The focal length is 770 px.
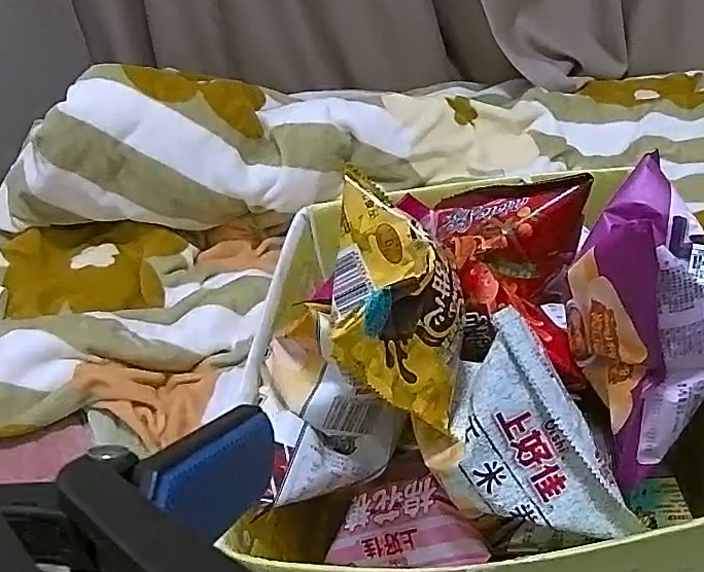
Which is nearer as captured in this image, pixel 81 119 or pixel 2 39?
pixel 81 119

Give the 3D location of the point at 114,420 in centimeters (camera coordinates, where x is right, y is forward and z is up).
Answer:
(-26.4, 81.1, -14.7)

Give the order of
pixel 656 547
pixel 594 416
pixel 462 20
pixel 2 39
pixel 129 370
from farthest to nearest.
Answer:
pixel 462 20
pixel 2 39
pixel 129 370
pixel 594 416
pixel 656 547

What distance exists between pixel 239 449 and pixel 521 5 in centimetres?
142.7

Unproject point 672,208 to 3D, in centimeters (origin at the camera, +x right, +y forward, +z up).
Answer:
(15.6, 35.3, 3.8)

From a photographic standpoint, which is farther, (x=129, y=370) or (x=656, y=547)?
(x=129, y=370)

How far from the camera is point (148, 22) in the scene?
161.1 centimetres

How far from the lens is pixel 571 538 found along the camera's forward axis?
0.320 m

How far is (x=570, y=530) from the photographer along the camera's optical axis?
1.028 ft

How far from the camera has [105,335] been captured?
860mm

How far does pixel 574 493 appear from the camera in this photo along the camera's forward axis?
315 mm

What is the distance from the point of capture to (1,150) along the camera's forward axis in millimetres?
1309

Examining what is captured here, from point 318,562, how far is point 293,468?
79 millimetres

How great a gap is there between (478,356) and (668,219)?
0.376 feet

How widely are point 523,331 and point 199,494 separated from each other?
0.217 metres

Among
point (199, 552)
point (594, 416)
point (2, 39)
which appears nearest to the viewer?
point (199, 552)

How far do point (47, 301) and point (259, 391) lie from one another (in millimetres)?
671

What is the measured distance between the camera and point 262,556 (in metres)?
0.375

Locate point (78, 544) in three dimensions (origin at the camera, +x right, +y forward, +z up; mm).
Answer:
(-39, 98, -35)

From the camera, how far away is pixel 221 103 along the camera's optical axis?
1066mm

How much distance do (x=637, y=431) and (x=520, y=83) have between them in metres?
1.193

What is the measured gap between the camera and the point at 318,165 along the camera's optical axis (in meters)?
1.110

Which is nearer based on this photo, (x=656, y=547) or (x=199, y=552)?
(x=199, y=552)
